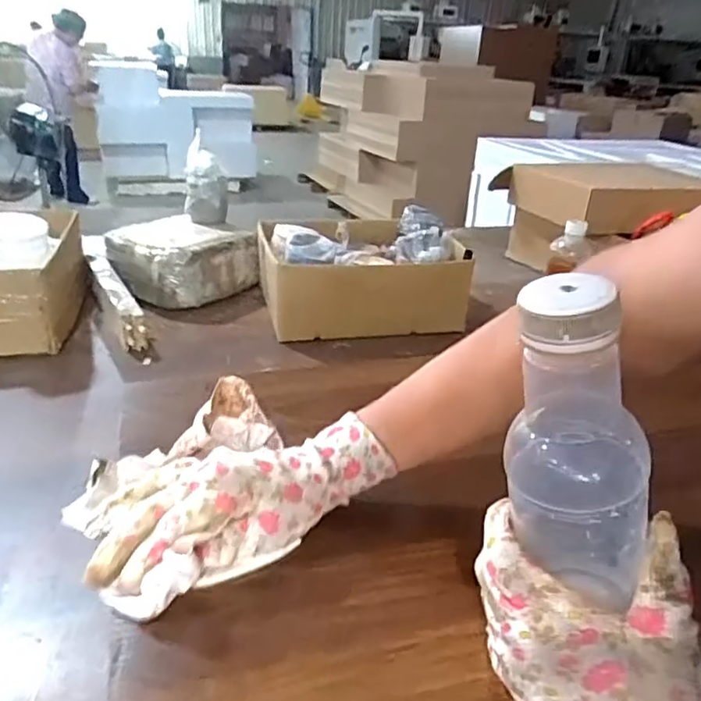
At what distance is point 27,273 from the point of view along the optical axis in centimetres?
79.2

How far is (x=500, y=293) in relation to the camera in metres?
1.178

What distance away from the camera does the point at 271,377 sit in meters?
0.574

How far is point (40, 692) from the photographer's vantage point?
16.65 inches

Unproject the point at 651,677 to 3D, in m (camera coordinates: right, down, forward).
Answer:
(0.129, 0.140, 0.265)

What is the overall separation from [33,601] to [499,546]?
0.385 m

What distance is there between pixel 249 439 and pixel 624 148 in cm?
253.2

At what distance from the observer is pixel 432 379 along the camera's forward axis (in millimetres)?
408

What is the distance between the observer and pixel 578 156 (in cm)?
242.0

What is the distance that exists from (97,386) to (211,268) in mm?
300

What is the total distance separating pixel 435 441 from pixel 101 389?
50.2cm

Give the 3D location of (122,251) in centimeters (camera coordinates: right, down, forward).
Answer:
(-36.8, -16.0, 99.9)

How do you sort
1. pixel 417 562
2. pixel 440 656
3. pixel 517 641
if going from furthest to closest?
pixel 417 562, pixel 440 656, pixel 517 641

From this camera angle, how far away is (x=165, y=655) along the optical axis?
0.324m

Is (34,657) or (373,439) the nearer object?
(373,439)

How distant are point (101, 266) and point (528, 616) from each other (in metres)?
0.922

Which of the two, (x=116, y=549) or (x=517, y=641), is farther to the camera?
(x=116, y=549)

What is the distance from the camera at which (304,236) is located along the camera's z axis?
0.920m

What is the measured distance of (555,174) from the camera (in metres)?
1.219

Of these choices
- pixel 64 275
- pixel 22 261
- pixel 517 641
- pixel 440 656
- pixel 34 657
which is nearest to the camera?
pixel 517 641

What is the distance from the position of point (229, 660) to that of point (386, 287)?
0.647 metres

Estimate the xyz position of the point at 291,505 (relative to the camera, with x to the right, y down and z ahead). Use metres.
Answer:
(-0.036, 0.095, 0.377)
